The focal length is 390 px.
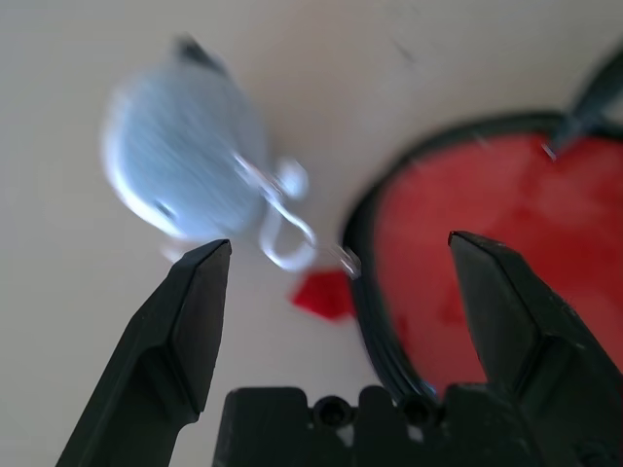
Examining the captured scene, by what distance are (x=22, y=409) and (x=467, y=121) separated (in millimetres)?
305

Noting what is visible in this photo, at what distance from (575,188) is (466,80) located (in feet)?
0.352

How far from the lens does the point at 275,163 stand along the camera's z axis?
0.251 metres

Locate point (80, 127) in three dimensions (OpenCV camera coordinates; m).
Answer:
(-0.167, -0.077, 0.276)

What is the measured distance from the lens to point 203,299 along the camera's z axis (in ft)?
0.322

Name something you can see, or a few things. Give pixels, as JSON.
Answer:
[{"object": "case", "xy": [486, 242]}]

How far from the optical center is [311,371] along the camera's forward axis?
0.633 ft

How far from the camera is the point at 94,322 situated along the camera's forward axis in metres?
0.212

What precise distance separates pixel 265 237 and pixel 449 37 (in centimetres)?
20.8

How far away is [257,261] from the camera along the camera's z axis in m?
0.221

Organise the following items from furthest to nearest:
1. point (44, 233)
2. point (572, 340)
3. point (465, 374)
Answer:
point (44, 233) → point (465, 374) → point (572, 340)

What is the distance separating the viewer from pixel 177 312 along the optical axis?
8.2 cm

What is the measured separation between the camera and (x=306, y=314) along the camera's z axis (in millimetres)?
205

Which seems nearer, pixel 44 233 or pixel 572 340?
pixel 572 340

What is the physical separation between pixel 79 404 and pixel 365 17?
324 millimetres

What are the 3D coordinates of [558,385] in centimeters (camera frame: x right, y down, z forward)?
(4.7, 2.9, 7.3)

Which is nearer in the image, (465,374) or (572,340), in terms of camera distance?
(572,340)

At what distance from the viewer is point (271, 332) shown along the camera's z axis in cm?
20.3
